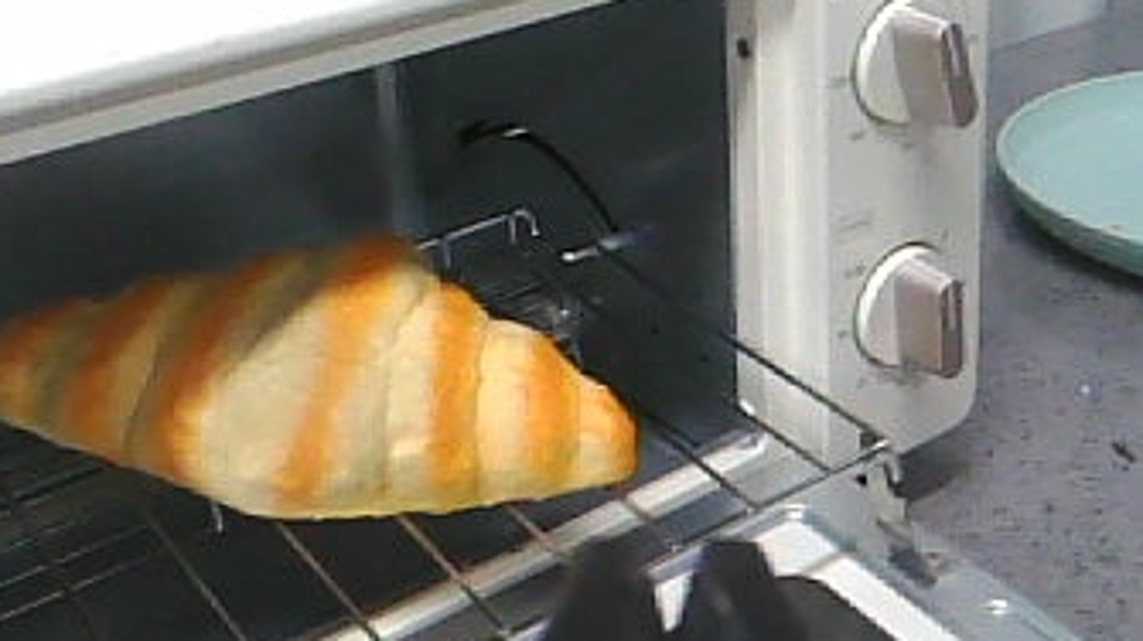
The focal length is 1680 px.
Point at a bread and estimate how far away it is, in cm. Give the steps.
Location: (298, 386)
Edges: (297, 251), (313, 517)
Size in the image = √((313 − 297)² + (517 − 251)²) = 266 px
Physical size ≈ 6.6 cm
Depth = focal length × physical size ÷ size in the image = 1680 × 6.6 ÷ 266 = 41.7 cm
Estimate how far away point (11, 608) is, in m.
0.45
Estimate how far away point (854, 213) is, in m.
0.45
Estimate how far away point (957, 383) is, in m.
0.50
